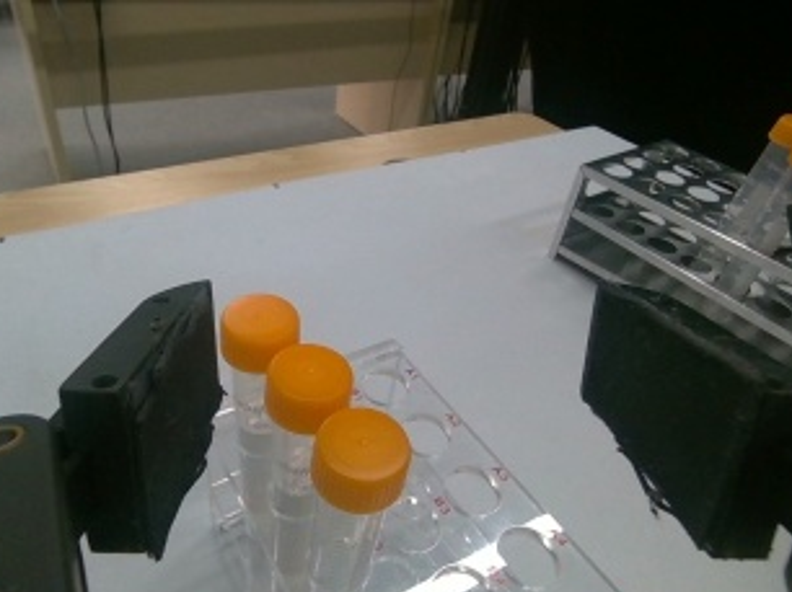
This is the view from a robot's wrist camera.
Width of the orange cap @ (361, 458) please.
A. 0.4 in B. 0.8 in C. 2.9 in D. 1.5 in
Answer: B.
